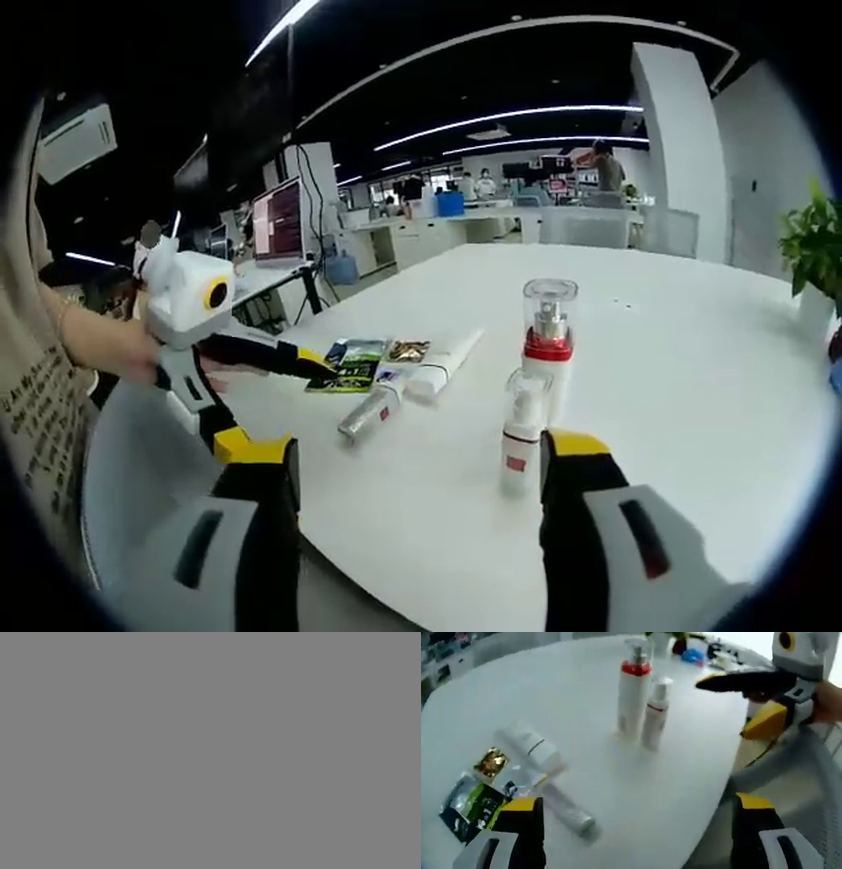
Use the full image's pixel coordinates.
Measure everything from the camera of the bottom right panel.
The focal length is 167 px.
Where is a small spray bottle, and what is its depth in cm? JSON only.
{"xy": [655, 714], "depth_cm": 24.0}
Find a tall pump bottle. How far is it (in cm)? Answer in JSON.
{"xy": [633, 694], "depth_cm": 24.7}
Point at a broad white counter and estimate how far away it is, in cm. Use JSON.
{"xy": [561, 706], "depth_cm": 35.8}
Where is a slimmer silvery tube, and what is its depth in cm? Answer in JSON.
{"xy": [571, 813], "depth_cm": 15.5}
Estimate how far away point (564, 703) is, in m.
0.371
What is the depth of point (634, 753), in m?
0.276
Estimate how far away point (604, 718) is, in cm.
34.3
